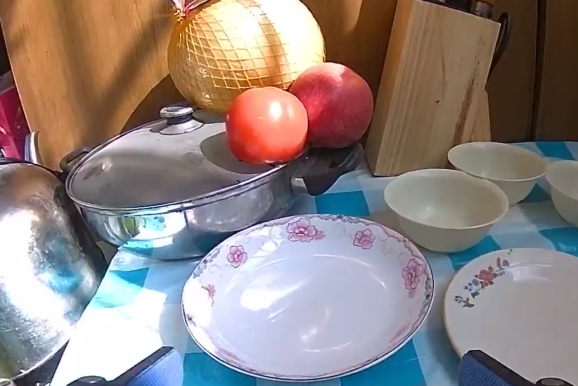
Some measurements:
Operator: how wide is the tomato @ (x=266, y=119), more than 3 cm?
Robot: Yes.
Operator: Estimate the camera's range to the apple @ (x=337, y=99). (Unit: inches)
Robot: 14.3 in.
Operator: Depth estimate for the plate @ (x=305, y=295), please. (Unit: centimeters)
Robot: 34.1 cm.
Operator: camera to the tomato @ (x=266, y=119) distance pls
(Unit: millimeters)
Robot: 319 mm.
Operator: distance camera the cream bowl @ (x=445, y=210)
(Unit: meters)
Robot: 0.420 m.
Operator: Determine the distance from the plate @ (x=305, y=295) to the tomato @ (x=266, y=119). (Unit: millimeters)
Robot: 142 mm.
